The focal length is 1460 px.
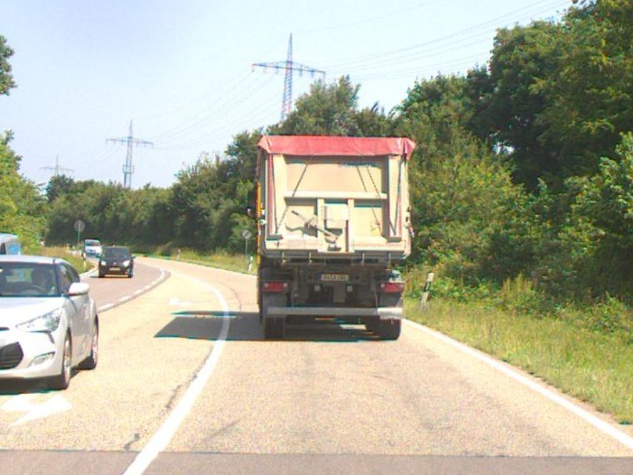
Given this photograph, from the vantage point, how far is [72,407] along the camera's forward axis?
14.1 meters

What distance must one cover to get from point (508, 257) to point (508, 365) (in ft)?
88.9

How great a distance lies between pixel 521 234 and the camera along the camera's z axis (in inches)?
1847

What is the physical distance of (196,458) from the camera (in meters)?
10.8

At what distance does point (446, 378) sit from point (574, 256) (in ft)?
71.3

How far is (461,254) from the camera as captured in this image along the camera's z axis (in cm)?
5895

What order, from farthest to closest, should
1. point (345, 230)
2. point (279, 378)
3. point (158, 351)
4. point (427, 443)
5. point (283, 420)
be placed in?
point (345, 230) > point (158, 351) > point (279, 378) > point (283, 420) > point (427, 443)

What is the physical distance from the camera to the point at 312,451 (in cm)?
1118

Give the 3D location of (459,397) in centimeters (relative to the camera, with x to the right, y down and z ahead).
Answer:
(151, 163, 1546)

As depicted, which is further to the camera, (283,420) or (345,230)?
(345,230)

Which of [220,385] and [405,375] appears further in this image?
[405,375]

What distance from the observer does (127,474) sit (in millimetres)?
9959

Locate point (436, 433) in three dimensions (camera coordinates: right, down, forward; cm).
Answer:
(103, 159, 1240)

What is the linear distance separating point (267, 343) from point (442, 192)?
3998 centimetres

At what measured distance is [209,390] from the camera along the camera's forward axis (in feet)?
52.3

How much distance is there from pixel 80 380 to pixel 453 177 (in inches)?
1902

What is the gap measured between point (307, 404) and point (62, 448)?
3777 millimetres

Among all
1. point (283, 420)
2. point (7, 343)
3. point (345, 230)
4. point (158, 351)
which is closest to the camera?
point (283, 420)

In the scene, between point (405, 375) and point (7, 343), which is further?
point (405, 375)

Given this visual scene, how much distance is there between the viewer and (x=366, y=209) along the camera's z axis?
79.7 feet

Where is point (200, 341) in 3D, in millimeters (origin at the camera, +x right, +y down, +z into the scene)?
(-1913, 1637, 24114)

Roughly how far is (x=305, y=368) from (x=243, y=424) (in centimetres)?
597

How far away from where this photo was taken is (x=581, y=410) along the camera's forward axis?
14392mm
